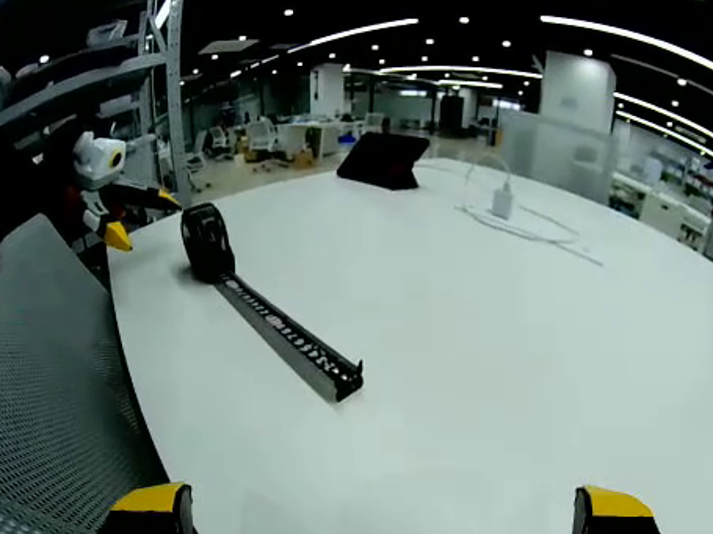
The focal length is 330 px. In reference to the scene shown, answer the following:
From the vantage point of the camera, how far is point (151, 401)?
201 mm

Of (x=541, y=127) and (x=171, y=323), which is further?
(x=541, y=127)

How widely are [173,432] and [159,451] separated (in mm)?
18

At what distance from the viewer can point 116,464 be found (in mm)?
146

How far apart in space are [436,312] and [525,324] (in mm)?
87

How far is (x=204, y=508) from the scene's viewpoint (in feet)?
0.44

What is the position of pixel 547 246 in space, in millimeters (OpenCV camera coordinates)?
(287, -41, 446)

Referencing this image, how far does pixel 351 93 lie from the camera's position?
5618mm

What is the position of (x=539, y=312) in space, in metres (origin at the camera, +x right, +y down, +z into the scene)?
(0.184, 0.040, 0.295)

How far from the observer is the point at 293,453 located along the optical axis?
171 mm

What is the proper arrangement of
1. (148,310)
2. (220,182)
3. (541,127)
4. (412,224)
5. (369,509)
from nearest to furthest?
(369,509) < (148,310) < (412,224) < (541,127) < (220,182)

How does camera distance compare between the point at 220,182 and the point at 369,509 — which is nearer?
the point at 369,509

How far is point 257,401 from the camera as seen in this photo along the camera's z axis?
0.676 feet

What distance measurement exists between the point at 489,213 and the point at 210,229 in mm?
451

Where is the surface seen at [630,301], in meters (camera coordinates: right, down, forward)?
(0.348, 0.027, 0.317)

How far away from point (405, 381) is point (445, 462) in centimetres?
7.0

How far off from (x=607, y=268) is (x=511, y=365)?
0.31 m

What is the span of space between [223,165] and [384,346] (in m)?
4.89

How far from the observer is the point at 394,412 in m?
0.20

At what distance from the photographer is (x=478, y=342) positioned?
0.26 meters

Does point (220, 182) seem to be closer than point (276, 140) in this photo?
Yes

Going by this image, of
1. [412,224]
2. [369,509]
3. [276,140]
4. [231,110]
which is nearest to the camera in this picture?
[369,509]

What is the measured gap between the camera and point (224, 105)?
512.8 cm
